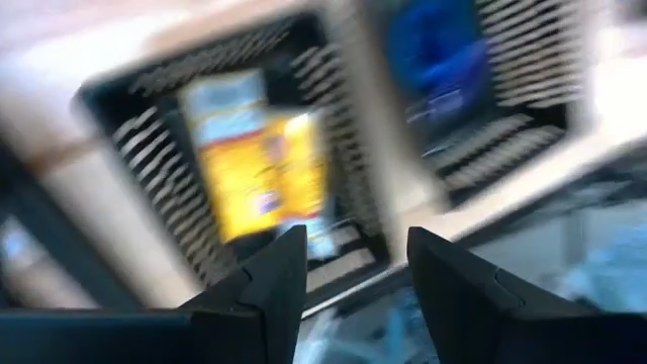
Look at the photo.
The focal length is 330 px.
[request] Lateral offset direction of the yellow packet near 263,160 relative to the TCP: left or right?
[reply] left
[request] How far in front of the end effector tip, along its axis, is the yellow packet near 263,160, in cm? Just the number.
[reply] 8.7
